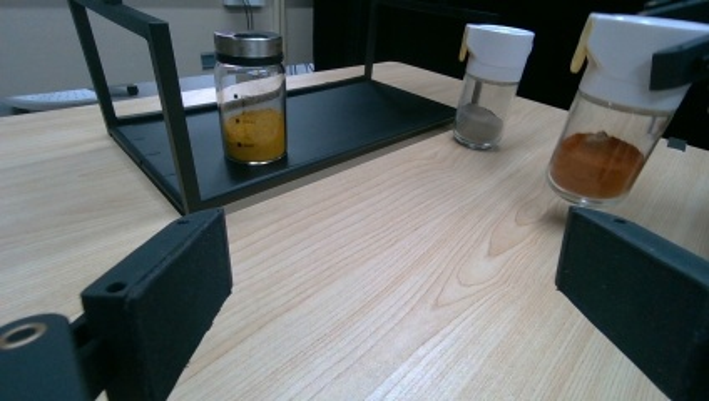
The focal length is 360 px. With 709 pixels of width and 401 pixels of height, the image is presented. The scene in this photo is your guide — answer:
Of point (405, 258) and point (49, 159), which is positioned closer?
point (405, 258)

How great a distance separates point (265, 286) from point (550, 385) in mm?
164

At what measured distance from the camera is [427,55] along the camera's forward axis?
1.120 m

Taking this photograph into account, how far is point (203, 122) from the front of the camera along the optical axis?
405 millimetres

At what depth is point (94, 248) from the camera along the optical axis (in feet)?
0.778

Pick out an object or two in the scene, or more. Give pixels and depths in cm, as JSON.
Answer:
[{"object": "jar", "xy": [609, 107], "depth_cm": 24.5}]

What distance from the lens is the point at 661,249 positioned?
0.074 m

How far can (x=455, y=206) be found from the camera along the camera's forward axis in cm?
31.7

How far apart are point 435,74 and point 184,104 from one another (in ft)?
1.572

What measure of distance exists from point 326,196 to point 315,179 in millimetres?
30

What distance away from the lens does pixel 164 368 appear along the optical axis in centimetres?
6.7

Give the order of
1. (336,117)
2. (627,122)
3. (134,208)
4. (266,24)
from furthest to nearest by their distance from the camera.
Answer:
1. (266,24)
2. (336,117)
3. (134,208)
4. (627,122)

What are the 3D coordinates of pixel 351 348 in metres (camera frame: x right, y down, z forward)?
(-0.001, 0.077, 0.190)

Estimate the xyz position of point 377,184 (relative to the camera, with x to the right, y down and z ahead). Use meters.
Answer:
(0.021, -0.015, 0.338)

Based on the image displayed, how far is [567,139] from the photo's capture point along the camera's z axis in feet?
0.911

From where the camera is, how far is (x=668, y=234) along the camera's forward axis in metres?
0.309

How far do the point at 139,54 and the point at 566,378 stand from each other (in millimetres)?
1737

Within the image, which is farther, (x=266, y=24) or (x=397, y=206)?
(x=266, y=24)
